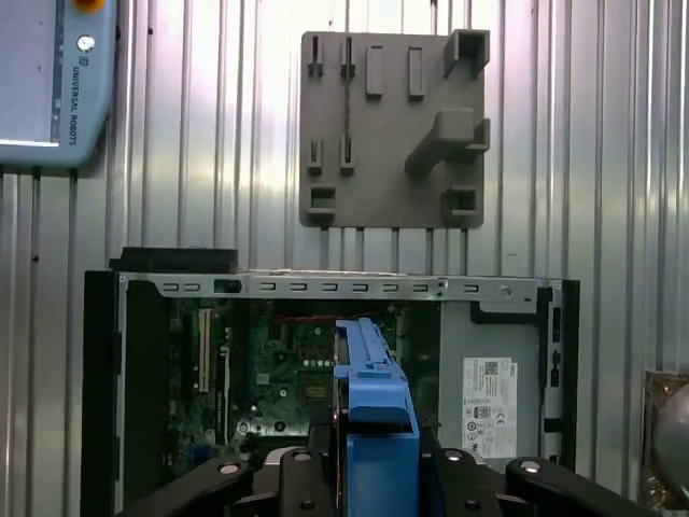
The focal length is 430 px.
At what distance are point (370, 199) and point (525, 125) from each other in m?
0.203

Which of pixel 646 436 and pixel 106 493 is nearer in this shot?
pixel 106 493

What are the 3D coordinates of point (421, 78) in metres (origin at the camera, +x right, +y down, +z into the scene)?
(0.087, -0.206, 0.469)

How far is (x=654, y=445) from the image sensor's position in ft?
1.594

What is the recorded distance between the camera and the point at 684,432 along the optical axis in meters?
0.460

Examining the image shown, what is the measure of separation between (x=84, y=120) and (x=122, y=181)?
0.071 meters

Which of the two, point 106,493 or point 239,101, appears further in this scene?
point 239,101

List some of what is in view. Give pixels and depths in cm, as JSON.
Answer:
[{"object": "pendant", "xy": [54, 86], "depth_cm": 43.6}, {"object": "disk", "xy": [371, 404], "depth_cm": 13.0}]

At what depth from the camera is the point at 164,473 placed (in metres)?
0.435

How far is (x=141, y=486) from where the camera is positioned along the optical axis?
352 mm

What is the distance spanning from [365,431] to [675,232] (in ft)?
1.772

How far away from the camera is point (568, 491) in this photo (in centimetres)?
10.2

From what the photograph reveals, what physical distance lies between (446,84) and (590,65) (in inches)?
7.05

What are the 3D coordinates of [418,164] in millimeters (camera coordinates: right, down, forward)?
(77, -103, 436)

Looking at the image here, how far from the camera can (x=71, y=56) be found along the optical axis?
1.413 feet

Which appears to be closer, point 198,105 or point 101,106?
point 101,106

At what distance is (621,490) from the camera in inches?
19.51

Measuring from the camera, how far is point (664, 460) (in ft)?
1.561
